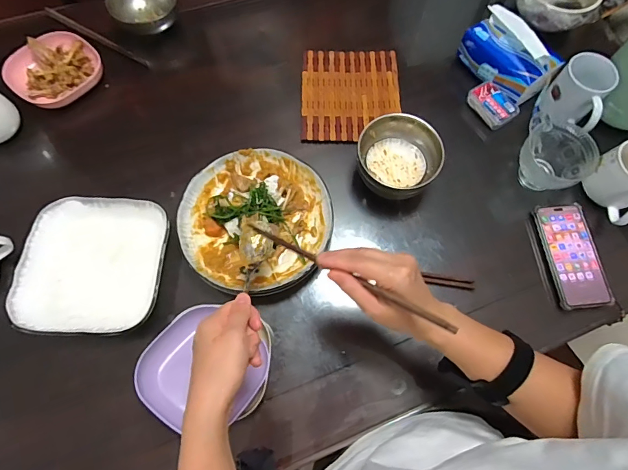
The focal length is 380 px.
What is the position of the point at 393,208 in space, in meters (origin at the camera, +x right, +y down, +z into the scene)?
(0.147, -0.050, 0.691)

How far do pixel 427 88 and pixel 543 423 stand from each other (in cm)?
56.9

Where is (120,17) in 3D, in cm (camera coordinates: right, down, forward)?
(-36.5, -41.5, 72.9)

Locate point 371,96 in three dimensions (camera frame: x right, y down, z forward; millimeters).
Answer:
(109, -259, 697)

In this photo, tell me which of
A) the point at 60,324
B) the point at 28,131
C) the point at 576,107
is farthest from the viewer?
the point at 28,131

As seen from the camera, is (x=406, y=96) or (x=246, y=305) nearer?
(x=246, y=305)

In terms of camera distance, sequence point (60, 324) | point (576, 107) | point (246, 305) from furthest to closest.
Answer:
1. point (576, 107)
2. point (60, 324)
3. point (246, 305)

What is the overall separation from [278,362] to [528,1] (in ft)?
2.617

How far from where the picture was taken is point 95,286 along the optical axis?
0.579 m

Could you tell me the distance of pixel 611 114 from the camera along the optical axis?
0.649 metres

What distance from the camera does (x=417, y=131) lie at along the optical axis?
0.597 m

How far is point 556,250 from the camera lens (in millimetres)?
588

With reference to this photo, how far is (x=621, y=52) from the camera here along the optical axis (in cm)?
64.4

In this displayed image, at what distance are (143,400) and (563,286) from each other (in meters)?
0.604

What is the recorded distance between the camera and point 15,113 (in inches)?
26.13

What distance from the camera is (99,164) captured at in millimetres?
832

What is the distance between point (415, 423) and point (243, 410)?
20.8 centimetres

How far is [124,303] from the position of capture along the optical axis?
56.7cm

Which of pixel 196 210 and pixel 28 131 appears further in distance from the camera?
pixel 28 131

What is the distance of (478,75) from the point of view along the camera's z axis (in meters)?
0.702

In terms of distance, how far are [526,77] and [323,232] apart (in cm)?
44.8

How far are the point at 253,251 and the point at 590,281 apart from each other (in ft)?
1.669

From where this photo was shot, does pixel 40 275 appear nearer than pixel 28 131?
Yes
